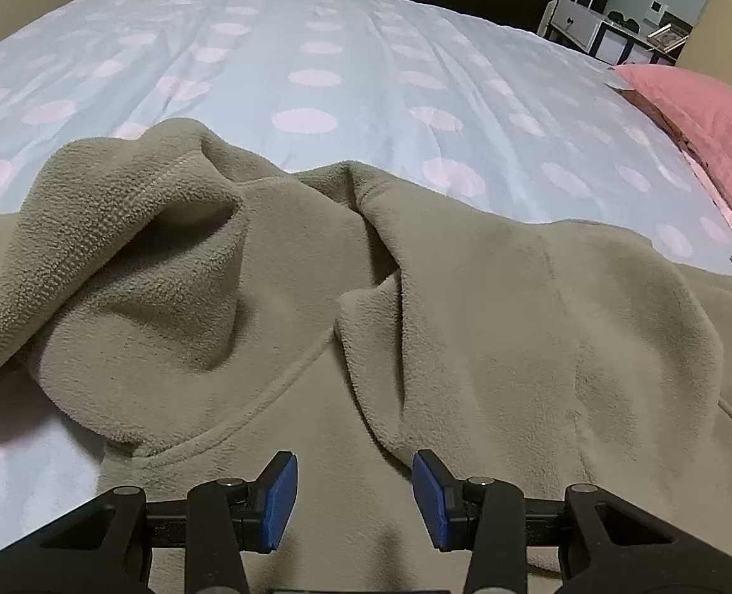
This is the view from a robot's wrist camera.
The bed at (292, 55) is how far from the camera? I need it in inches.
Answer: 25.7
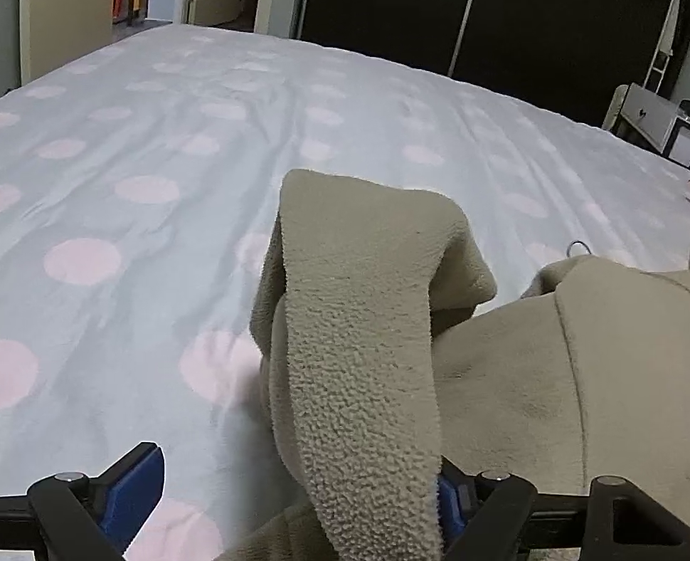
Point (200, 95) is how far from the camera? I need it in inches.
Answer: 33.0
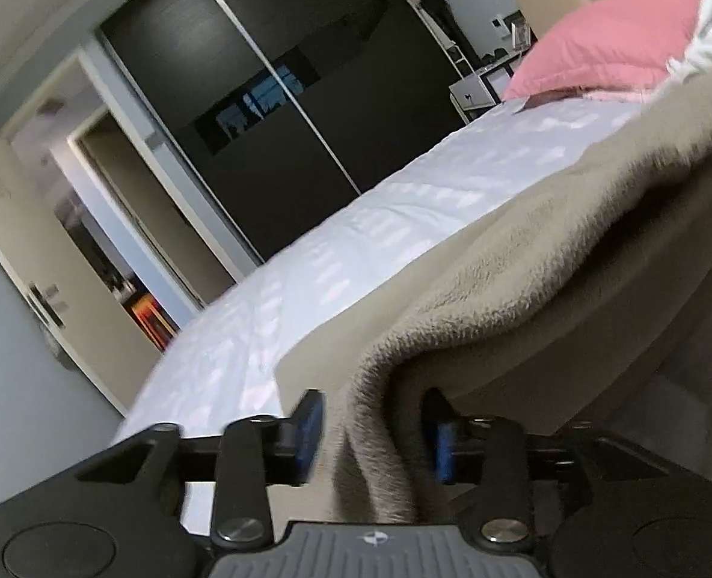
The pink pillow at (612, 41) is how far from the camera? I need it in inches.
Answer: 31.0
